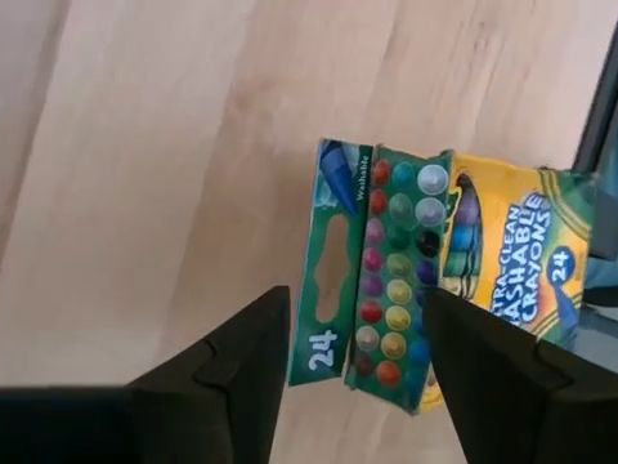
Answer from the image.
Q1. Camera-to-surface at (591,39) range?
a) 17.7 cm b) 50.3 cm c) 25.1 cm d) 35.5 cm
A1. a

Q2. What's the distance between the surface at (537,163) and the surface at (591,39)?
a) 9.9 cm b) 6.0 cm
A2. b

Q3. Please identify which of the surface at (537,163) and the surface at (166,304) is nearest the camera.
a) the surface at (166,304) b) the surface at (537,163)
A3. a

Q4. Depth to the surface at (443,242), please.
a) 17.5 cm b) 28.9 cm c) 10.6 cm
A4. c

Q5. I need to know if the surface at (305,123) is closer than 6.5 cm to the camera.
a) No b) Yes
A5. a

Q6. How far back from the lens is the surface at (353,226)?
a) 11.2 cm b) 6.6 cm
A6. a

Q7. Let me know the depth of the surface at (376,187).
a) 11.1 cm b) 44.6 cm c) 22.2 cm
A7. a

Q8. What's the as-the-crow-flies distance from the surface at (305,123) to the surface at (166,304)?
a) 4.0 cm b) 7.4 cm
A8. b

